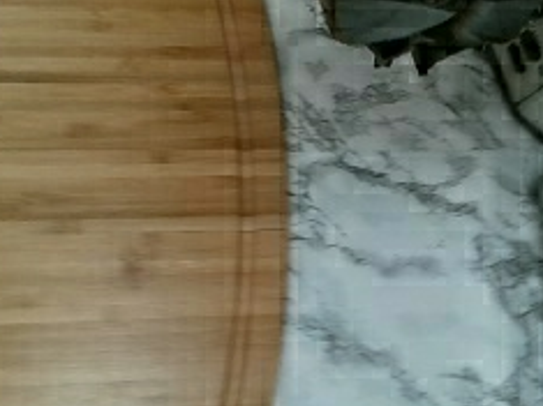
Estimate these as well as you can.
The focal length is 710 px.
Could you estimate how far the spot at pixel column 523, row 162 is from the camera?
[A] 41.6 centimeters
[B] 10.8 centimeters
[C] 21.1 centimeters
[A]
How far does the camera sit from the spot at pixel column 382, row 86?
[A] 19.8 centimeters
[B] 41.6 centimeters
[B]
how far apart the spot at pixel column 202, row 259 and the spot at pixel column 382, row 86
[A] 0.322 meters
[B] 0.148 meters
[B]
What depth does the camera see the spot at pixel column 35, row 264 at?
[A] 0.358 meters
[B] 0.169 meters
[A]
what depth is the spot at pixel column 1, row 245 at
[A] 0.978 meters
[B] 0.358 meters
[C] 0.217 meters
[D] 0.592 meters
[B]
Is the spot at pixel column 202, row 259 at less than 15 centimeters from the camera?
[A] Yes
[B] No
[B]
